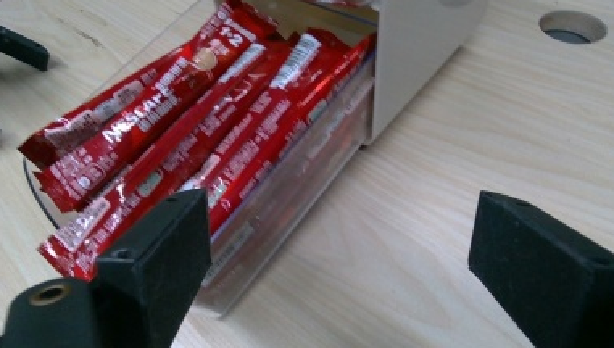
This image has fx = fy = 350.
Ranking the white housing near column 414, row 44 and the sachets near column 182, row 126 by depth, the farther comes out as the white housing.
The white housing near column 414, row 44 and the sachets near column 182, row 126 are 131 millimeters apart.
The distance from the camera to the point at column 49, row 198 is 166 millimeters.
Checking the point at column 497, row 271 against the point at column 485, row 345, the farther from the camera turns out to be the point at column 485, row 345.
Seen from the camera, the point at column 476, row 253 lies at a depth of 97 millimeters.
The point at column 168, row 73 sits deeper in the scene than the point at column 118, row 298, by 132 millimeters.
Judging by eye, the point at column 455, row 261 is 187 millimeters from the camera.
From the point at column 476, row 253 to the point at column 455, row 261 it is 100 millimeters.
